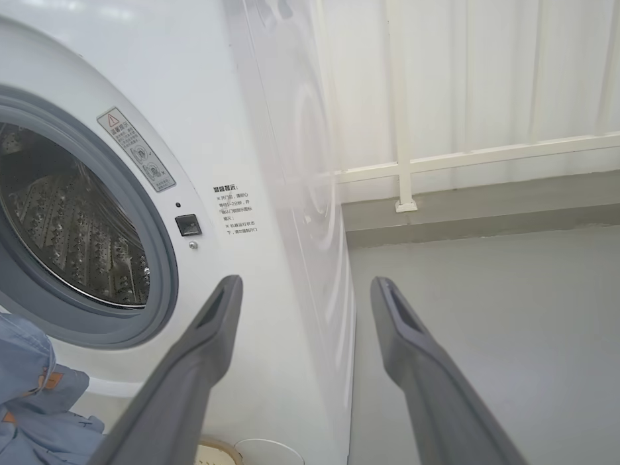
Q: Taking depth into account, what's the distance between the spot at pixel [263, 67] and the white railing located at [503, 150]? Roughly is fine. Say it as you would aloud.
A: Ninety-three centimetres
Q: Depth of the white railing located at [503, 150] from the viewer? Roughly is fine. Say it as you would aloud.
A: Ninety-six centimetres
Q: Estimate depth: the spot at pixel [619, 413]. Roughly is fine. Say it as you would aloud.
A: Forty-nine centimetres
Q: Work out how far the spot at pixel [263, 67] is from the camera's viewpoint. Roughly is fine. Say it as you would aloud.
A: Twenty-seven centimetres
Q: Can you tell how far the spot at pixel [252, 238] is from the camera? Roughly is fine. Say it as you would aloud.
A: Twenty-nine centimetres
Q: How far off is the spot at pixel [340, 320] from whoever took this picture? Roughly is fine. Say it as you would aloud.
A: Fifty-four centimetres
Q: Say whether the spot at pixel [573, 279] is located less than 50 centimetres from the camera that shot this. Return a boolean.
A: False
